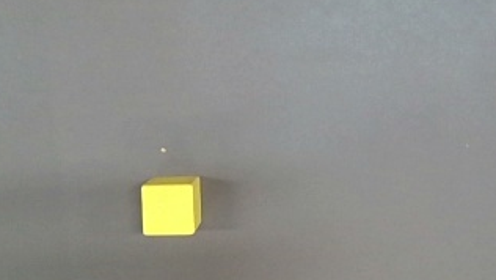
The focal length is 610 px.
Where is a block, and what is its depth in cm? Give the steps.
Location: (170, 198)
Edge pixels: (171, 176), (171, 235)
Size in the image = 235 − 176 = 59 px
Real size ≈ 5.5 cm
Depth = focal length × real size ÷ size in the image = 610 × 5.5 ÷ 59 = 56.9 cm
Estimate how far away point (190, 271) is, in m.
0.630
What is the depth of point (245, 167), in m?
0.619
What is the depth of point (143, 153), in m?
0.617
